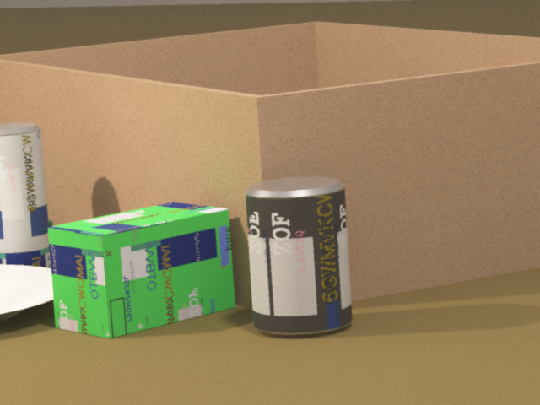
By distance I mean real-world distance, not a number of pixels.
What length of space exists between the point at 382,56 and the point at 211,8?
2.979 m

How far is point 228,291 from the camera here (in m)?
1.680

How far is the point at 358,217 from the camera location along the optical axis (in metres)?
1.679

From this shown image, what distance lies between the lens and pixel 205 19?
480.6cm

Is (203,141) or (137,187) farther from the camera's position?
(137,187)

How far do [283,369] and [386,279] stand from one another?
247mm

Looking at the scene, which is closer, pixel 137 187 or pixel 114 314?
pixel 114 314

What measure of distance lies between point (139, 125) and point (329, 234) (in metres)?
0.316

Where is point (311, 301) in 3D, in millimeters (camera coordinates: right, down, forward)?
(31, 73, 1557)

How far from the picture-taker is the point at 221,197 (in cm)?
169.8

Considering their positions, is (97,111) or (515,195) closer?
(515,195)

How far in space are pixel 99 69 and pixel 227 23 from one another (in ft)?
8.125

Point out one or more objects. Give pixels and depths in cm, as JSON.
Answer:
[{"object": "box", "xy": [141, 268], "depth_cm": 161.8}]

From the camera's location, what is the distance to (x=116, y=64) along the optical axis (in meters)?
2.212

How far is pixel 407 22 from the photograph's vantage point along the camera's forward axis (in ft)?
14.365

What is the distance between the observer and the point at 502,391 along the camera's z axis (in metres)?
1.376

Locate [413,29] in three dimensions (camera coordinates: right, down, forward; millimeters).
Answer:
(145, -174, 2145)

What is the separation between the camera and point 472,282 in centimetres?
172.7
